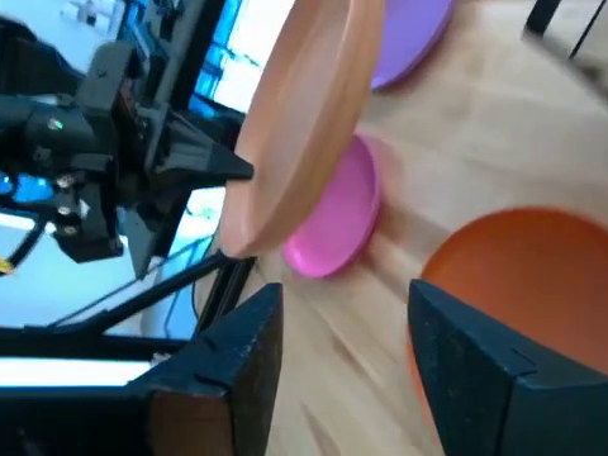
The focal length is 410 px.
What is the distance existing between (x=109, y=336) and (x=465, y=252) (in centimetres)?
54.7

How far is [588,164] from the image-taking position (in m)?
0.311

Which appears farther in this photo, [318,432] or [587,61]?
[318,432]

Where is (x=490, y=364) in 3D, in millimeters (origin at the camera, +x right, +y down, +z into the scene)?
(30, 22, 65)

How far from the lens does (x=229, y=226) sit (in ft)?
0.991

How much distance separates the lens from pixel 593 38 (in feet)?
1.072

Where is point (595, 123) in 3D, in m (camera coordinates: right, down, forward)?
(0.225, -0.081, 0.312)

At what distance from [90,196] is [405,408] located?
335mm

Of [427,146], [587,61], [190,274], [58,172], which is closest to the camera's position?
[58,172]

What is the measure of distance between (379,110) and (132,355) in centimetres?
53.6

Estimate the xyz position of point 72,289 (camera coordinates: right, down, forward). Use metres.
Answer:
(-1.808, 0.481, 3.196)

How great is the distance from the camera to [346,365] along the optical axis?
1.551 feet

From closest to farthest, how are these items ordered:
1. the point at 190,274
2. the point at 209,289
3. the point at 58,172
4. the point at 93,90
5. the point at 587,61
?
1. the point at 93,90
2. the point at 58,172
3. the point at 587,61
4. the point at 190,274
5. the point at 209,289

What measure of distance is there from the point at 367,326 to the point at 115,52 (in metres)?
0.355

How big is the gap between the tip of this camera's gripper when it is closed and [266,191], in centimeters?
19.8

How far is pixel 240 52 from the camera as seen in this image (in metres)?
3.224

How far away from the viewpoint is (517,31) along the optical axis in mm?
384

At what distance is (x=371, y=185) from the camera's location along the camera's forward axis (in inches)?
19.20

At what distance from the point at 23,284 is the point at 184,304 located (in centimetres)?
290.3

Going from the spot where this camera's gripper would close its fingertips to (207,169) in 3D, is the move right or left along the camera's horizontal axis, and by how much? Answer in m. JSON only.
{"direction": "left", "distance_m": 0.084}

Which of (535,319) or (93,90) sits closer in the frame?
(93,90)

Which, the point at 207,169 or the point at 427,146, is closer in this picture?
the point at 207,169

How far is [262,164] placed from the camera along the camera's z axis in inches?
12.86

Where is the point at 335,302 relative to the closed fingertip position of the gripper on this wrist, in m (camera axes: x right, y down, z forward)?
(0.027, 0.074, 0.403)

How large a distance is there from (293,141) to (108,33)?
2.990 meters

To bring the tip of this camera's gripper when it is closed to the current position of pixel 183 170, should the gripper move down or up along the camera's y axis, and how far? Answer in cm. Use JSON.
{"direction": "up", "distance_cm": 6.1}

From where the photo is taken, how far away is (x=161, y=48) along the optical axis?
89.2 centimetres
